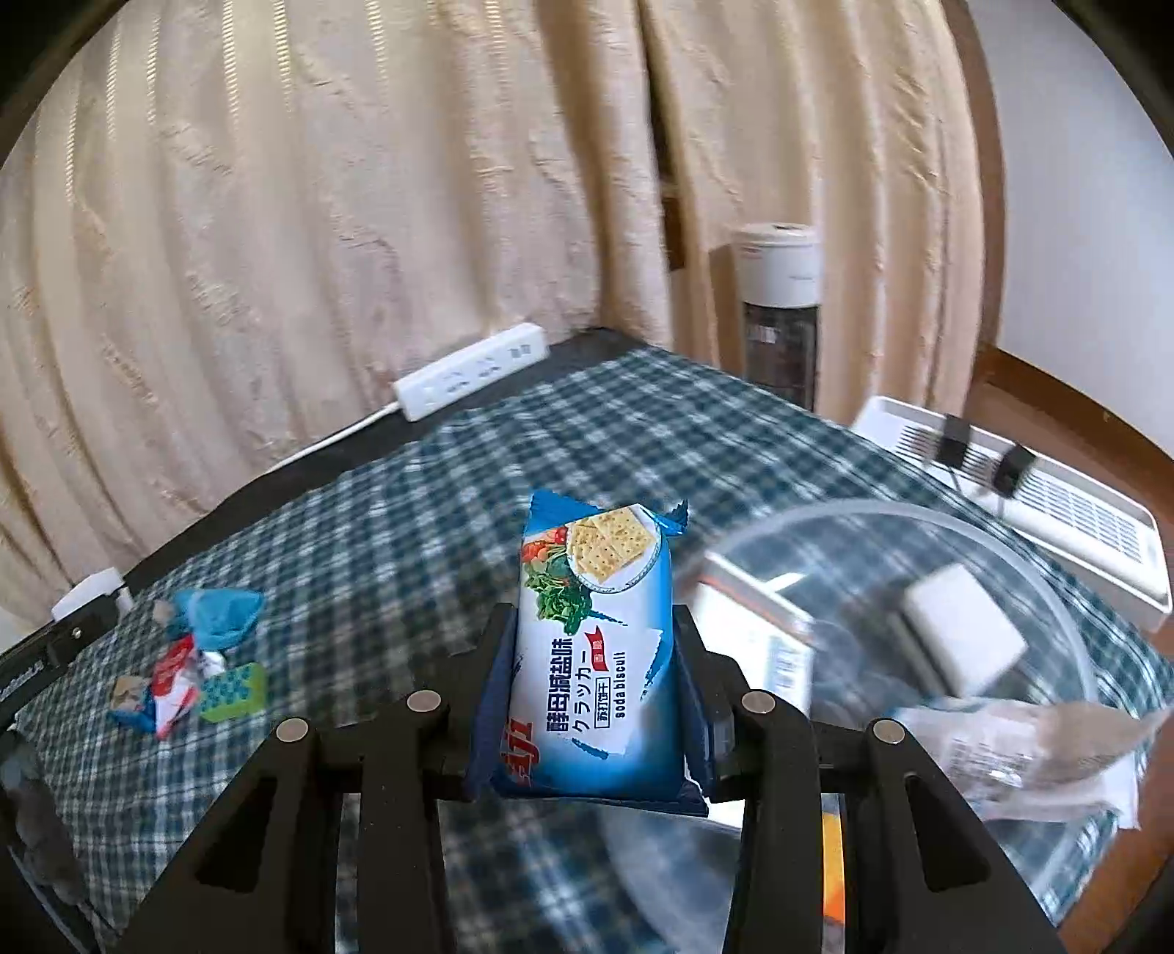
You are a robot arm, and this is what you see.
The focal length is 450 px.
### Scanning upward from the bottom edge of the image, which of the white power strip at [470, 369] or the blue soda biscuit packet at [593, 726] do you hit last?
the white power strip

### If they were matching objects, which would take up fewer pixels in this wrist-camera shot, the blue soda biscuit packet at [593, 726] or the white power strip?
the white power strip

